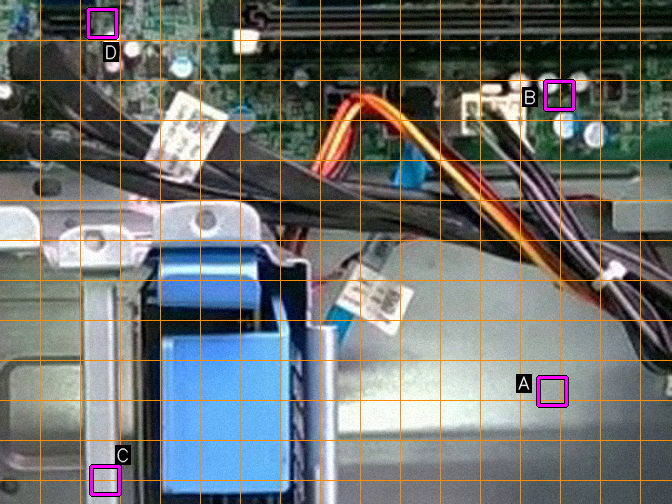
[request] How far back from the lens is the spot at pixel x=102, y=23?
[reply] 28.7 cm
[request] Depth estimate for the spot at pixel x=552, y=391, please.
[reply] 33.2 cm
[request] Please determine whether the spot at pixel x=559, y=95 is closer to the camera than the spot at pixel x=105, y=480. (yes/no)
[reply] no
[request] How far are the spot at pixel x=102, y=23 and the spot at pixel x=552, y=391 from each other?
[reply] 18.6 cm
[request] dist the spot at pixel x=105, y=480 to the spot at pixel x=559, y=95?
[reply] 19.9 cm
